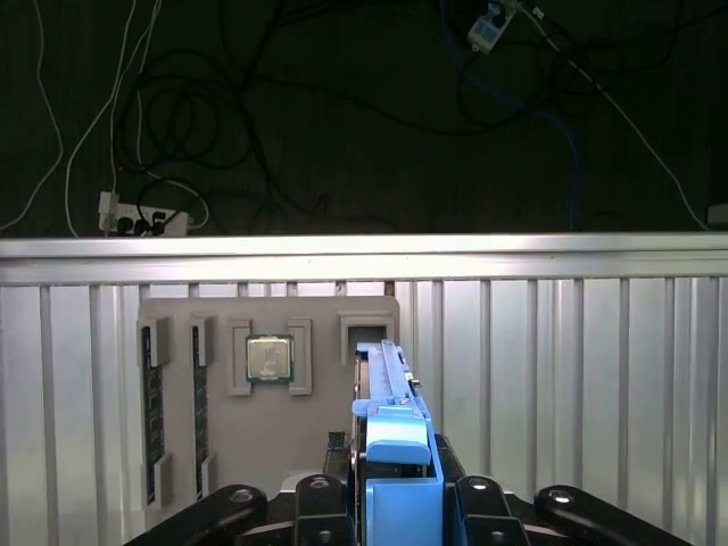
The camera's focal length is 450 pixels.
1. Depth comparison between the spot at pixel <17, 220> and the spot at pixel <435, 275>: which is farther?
The spot at pixel <17, 220>.
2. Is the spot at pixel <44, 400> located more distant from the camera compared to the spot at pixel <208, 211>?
No.
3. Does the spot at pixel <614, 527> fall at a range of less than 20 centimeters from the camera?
Yes.
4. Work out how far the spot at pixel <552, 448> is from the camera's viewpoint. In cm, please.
Approx. 38.0 centimeters.
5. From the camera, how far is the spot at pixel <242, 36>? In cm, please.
Approx. 116.6 centimeters.
